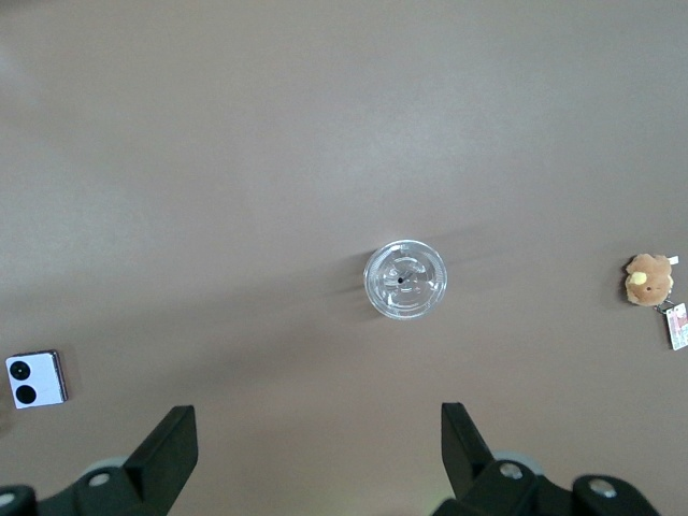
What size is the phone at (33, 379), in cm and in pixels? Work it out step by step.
True size ≈ 8.2 cm
Opposite edges: (9, 385), (61, 374)
Size in pixels = √((61 - 9)² + (385 - 374)²) = 53 px
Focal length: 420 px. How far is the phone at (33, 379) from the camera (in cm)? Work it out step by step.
Distance from the camera = focal length · true size / size in pixels = 420 · 8.2 / 53 = 65.0 cm
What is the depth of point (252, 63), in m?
0.60
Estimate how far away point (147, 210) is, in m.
0.63
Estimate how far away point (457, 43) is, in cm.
59.4
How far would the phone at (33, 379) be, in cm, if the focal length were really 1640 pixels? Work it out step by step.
Distance from the camera = focal length · true size / size in pixels = 1640 · 8.2 / 53 = 253.7 cm
